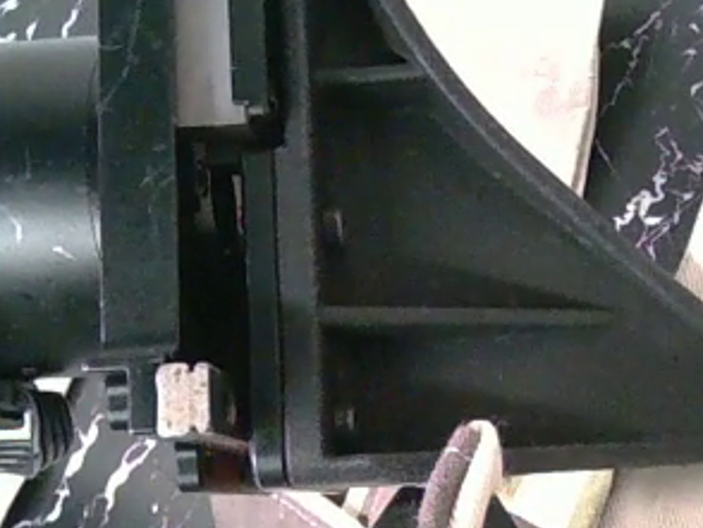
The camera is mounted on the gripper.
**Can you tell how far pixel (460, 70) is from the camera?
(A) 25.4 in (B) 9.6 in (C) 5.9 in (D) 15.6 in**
D

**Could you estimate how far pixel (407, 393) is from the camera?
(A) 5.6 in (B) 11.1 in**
A

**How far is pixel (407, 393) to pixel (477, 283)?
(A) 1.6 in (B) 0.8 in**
B

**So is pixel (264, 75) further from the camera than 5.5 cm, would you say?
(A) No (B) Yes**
B

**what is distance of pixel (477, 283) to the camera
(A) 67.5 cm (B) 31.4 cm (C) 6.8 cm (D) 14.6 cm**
D

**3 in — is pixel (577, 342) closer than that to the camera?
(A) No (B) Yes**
A

